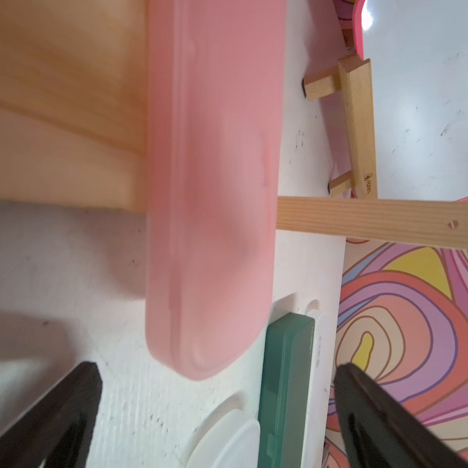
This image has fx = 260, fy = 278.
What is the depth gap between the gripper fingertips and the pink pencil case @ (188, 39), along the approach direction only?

33 millimeters.

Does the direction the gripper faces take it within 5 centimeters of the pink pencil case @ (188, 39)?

No.

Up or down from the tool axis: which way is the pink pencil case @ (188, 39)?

Up.

